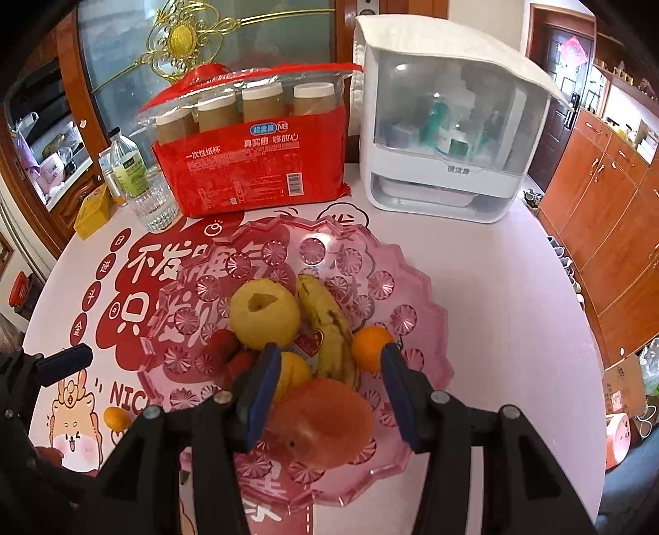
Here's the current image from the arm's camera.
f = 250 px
Input: Where along the depth axis is the banana at (x=329, y=328), counting from the camera? No need to be exact.
Output: ~0.22 m
Input: the depth at the red apple at (x=325, y=419)? No need to be exact.
Output: ~0.14 m
Input: How much distance lies between the spot at (x=397, y=305) and the small orange at (x=370, y=347), point to point? No need to be exact.
Output: ~0.06 m
